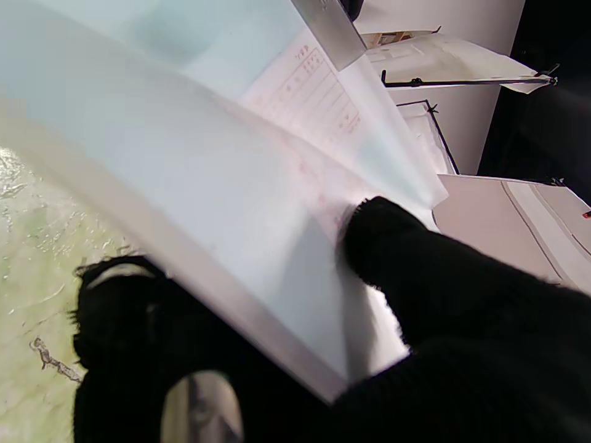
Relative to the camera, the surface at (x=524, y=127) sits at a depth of 4.01 m.
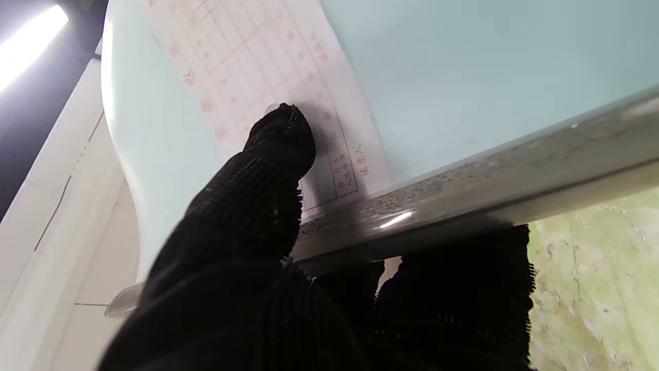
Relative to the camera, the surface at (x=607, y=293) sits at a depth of 0.20 m.
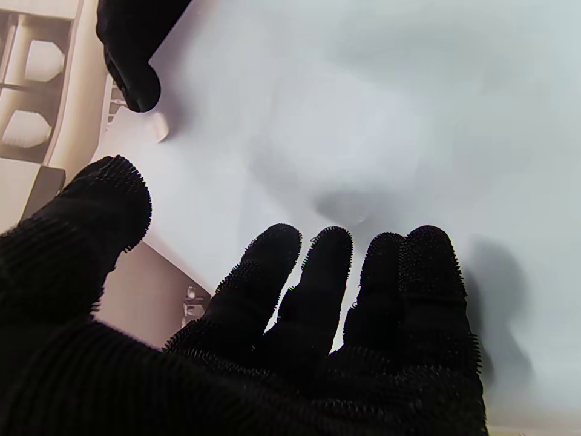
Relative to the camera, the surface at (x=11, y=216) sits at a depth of 0.55 m.
